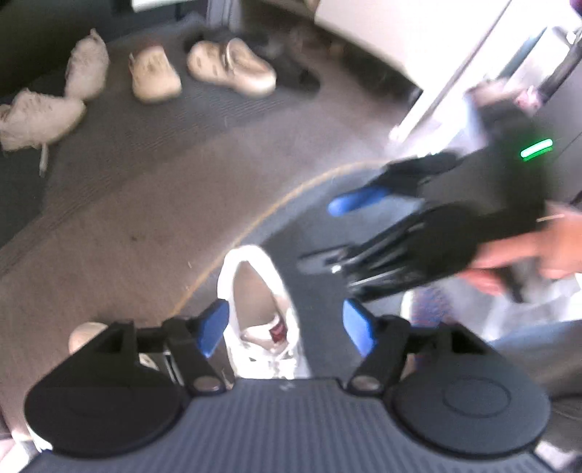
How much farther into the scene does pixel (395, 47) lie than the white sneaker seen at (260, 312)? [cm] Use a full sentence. Depth-wise, pixel (395, 47) exceeds the white sneaker seen at (260, 312) by 11.7 centimetres.
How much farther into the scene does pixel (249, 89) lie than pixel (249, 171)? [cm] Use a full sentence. Depth-wise, pixel (249, 89) exceeds pixel (249, 171) by 7.7 centimetres.
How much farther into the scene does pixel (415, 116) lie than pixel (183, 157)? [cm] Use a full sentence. Depth-wise, pixel (415, 116) exceeds pixel (183, 157) by 12.4 centimetres.
